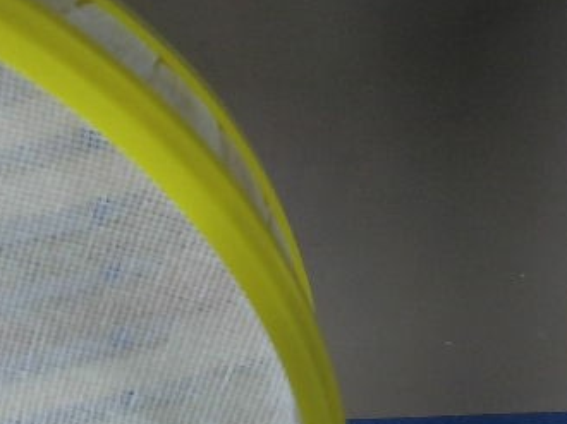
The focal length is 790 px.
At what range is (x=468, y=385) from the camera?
410 mm

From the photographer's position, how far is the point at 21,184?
14.2 centimetres

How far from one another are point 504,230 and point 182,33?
174mm

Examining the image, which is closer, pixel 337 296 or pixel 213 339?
pixel 213 339

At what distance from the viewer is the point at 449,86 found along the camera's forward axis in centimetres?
34.9

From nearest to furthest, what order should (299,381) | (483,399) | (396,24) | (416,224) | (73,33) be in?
1. (73,33)
2. (299,381)
3. (396,24)
4. (416,224)
5. (483,399)

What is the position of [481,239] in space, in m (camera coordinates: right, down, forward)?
(0.094, 0.013, 0.378)

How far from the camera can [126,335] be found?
0.15 m

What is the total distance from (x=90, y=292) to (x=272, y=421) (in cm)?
4.4

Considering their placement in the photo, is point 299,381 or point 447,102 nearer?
point 299,381

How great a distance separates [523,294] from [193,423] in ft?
0.87

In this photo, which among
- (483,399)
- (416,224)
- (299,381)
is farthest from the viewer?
(483,399)

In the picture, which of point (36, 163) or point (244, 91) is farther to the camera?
point (244, 91)

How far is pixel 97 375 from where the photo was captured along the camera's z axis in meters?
0.16

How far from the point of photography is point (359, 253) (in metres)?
0.38

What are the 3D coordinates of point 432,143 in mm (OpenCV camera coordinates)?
(67, -31, 359)

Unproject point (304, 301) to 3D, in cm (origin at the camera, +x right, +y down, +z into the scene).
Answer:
(0.3, 1.4, 12.7)

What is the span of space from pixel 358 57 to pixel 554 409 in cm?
21.2

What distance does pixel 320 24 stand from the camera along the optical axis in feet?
1.11

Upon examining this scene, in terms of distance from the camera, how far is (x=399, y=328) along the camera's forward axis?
0.40 metres

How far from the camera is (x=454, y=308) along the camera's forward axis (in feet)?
1.29

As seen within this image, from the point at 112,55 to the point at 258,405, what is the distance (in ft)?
0.26

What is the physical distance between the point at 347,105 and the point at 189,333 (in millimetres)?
218
